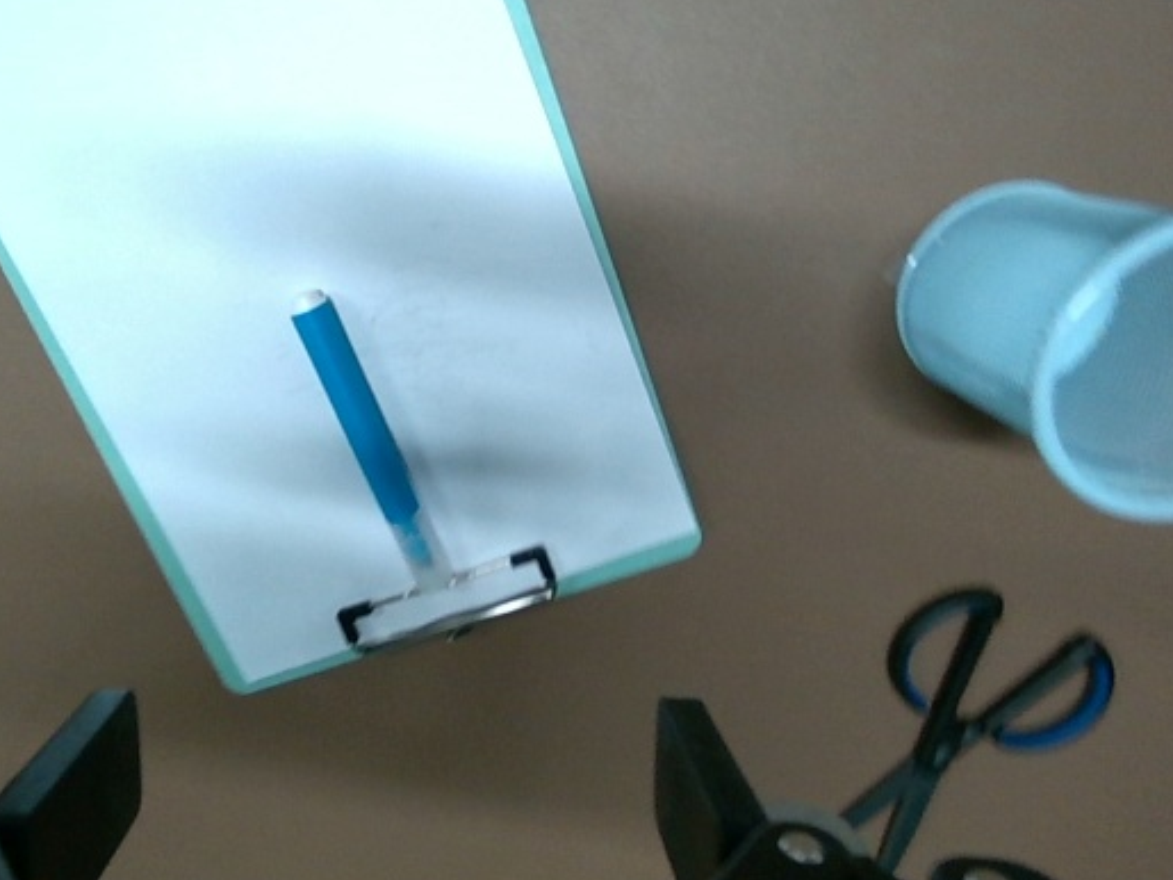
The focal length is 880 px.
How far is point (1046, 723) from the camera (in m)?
0.391
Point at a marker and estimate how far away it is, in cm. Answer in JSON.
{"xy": [317, 324], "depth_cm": 33.5}
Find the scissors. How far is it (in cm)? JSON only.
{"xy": [946, 735], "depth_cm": 39.1}
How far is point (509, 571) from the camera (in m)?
0.372
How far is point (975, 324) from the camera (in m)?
0.280
